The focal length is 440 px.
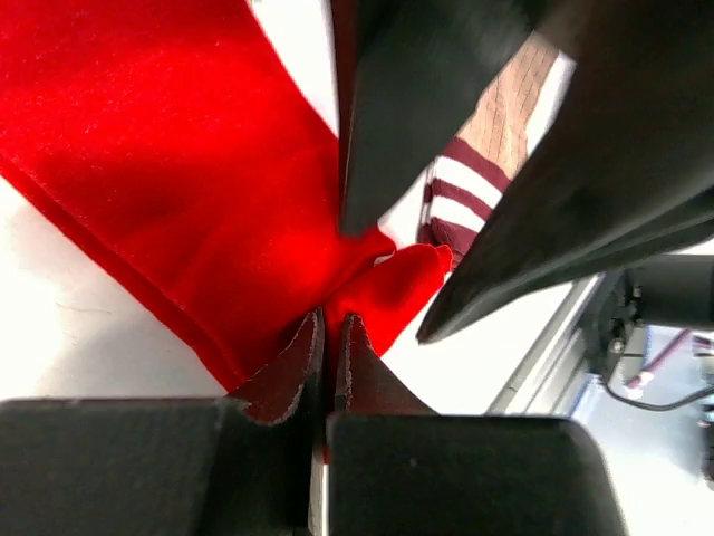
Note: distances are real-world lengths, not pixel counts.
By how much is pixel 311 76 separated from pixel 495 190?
0.387ft

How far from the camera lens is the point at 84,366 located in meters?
0.109

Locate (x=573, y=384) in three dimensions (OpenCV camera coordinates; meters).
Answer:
(0.165, 0.086, 0.326)

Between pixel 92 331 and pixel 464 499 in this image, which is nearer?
pixel 464 499

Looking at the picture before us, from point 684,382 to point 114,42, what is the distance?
0.735 meters

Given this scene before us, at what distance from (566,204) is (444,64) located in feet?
0.198

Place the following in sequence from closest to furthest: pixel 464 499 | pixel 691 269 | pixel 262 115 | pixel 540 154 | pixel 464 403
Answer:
1. pixel 464 499
2. pixel 540 154
3. pixel 262 115
4. pixel 464 403
5. pixel 691 269

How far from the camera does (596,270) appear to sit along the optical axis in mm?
110

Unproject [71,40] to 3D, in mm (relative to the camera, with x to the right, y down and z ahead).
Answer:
(-68, -55, 103)

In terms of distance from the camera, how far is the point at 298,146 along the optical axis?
145 millimetres

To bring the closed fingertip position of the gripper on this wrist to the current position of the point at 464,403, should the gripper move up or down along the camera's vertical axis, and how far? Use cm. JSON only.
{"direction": "down", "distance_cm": 5.2}

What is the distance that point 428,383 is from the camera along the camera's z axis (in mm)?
206

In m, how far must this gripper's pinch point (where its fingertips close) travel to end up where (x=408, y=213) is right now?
0.068

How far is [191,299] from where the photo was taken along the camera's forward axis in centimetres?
12.2

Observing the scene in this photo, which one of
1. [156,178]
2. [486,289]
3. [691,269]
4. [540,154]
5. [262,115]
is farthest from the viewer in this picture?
[691,269]

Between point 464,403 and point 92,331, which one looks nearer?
point 92,331

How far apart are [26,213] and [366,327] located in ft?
0.329

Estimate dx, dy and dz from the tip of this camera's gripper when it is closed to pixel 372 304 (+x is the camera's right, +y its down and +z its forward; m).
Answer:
(0.012, -0.006, 0.002)

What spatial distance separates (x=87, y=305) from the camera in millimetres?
110

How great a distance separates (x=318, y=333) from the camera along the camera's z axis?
0.120 m

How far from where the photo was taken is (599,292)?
343 mm

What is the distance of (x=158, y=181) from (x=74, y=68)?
0.032 m

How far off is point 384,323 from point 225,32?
0.104 metres

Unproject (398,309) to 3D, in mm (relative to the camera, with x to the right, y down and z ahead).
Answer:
(15, 14, 155)

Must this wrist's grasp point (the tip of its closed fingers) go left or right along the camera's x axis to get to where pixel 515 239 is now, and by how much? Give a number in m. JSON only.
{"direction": "right", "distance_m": 0.034}

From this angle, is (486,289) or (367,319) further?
(367,319)

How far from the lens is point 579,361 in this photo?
1.087 feet
